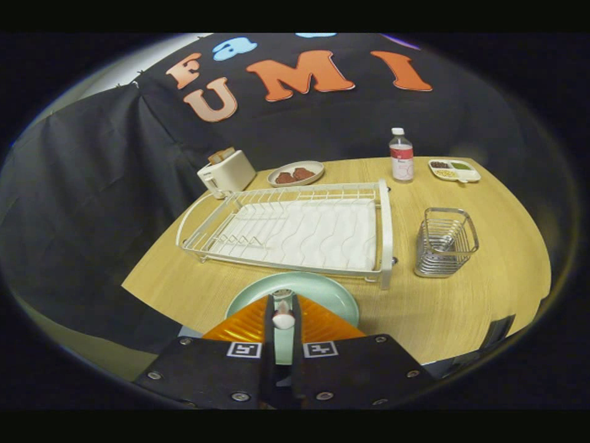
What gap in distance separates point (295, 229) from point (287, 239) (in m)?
0.03

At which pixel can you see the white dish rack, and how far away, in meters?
(297,231), 0.449 meters

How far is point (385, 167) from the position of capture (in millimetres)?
569

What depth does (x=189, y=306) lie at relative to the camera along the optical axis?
0.37m

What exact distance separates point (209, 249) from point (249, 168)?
401mm

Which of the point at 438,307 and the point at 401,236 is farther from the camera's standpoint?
the point at 401,236

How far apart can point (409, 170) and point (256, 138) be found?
0.59 meters

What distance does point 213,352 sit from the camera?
0.06m

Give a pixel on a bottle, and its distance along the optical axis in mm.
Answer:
(401, 155), 420 mm

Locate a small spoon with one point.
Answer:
[282,315]

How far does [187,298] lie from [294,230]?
312 mm

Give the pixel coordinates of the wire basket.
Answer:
[445, 242]

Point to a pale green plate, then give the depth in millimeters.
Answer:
(321, 291), 300 millimeters

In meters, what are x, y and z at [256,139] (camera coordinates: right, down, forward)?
(-0.151, -0.387, 0.759)

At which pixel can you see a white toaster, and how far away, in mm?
(227,171), 620 mm

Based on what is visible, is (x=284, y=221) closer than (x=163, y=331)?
Yes

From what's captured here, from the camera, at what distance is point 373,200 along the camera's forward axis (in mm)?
448

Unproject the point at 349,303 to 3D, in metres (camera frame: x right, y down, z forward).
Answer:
(0.082, 0.136, 0.265)

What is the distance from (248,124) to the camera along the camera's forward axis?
2.333 ft

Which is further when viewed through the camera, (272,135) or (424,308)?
(272,135)

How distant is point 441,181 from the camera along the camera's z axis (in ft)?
1.44

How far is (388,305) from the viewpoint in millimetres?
260

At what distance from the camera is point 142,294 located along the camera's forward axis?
0.44 m
